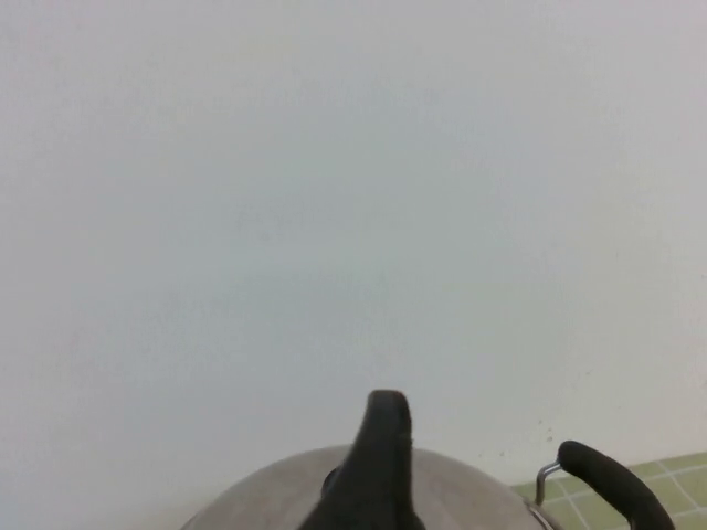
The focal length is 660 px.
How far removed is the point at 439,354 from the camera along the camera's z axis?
465 millimetres

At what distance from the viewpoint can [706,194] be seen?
1.533 feet

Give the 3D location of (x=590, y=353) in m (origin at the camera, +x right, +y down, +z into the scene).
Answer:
(0.180, 0.060, 0.503)

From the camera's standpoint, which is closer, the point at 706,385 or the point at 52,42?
the point at 52,42

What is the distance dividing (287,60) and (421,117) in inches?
3.31

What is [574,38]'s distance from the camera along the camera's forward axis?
1.281ft

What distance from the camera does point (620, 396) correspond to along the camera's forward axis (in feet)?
1.730

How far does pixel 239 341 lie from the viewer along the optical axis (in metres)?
0.424

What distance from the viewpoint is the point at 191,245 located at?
1.284 ft

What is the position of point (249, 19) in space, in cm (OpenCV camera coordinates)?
(-5.2, -13.2, 34.8)

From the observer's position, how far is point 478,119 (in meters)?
0.398

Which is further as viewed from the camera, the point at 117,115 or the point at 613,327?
the point at 613,327

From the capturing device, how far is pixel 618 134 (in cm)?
43.1

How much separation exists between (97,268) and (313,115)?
15.1 centimetres

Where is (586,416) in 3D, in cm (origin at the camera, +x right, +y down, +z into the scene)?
(18.6, 11.2, 52.8)

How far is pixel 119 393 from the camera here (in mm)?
421

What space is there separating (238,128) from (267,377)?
16.5 cm

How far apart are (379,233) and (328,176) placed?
50mm

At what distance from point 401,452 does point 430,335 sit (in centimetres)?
37.2

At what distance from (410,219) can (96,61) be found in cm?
19.7
